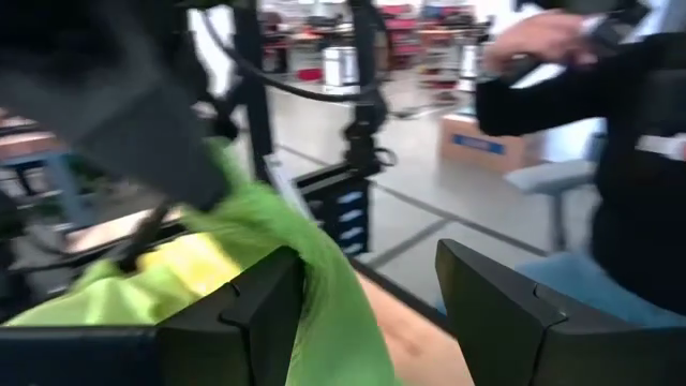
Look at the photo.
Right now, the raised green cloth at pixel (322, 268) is 18 millimeters from the gripper tips.
